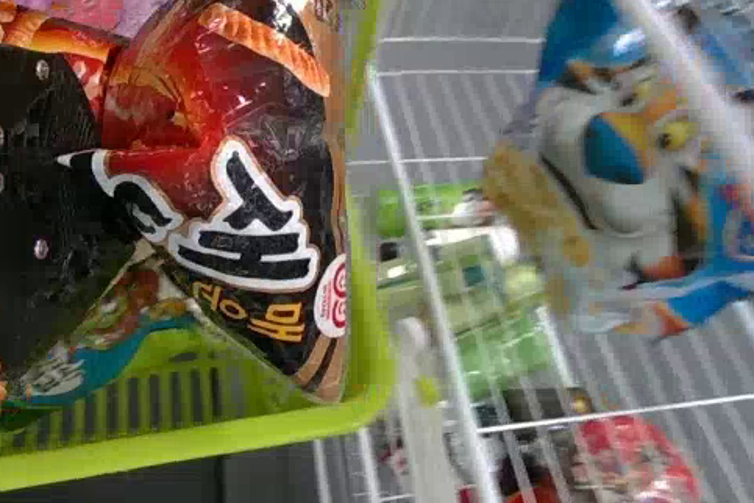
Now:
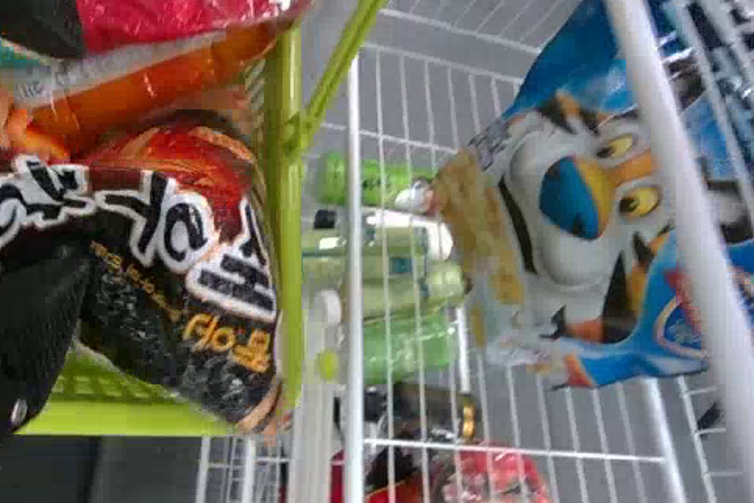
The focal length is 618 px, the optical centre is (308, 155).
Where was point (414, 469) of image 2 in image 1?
[542, 468]
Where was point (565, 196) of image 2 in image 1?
[604, 149]
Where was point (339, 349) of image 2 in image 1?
[435, 371]
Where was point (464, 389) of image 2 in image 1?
[569, 384]
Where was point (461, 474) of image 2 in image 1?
[588, 453]
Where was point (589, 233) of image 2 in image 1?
[635, 177]
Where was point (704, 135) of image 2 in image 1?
[712, 56]
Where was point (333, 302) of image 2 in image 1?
[416, 328]
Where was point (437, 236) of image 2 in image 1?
[500, 240]
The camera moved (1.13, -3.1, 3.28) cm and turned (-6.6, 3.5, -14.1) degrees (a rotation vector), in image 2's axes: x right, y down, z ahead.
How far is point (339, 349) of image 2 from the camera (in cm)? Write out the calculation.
Match in image 1: (435, 371)
Lens distortion: small
Corrected for the turn = (435, 371) rotated by (6.6, -3.5, 14.1) degrees = (347, 312)
Parallax in y = 312 - 349 = -37 px
Pixels from centre = 312 - 155 = 157 px
Depth = (focal length * move down - pixels from centre * move ahead) / parallax = (618 * (-3.1) - 157 * 3.28) / (-37) = (-1915.8 - 514.96) / (-37) = -2430.76 / (-37) = 65.7 cm
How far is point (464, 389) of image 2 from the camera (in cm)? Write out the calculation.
Match in image 1: (569, 384)
Lens distortion: small
Corrected for the turn = (569, 384) rotated by (6.6, -3.5, 14.1) degrees = (466, 351)
Parallax in y = 351 - 389 = -38 px
Pixels from centre = 351 - 155 = 196 px
Depth = (focal length * move down - pixels from centre * move ahead) / parallax = (618 * (-3.1) - 196 * 3.28) / (-38) = (-1915.8 - 642.88) / (-38) = -2558.68 / (-38) = 67.3 cm
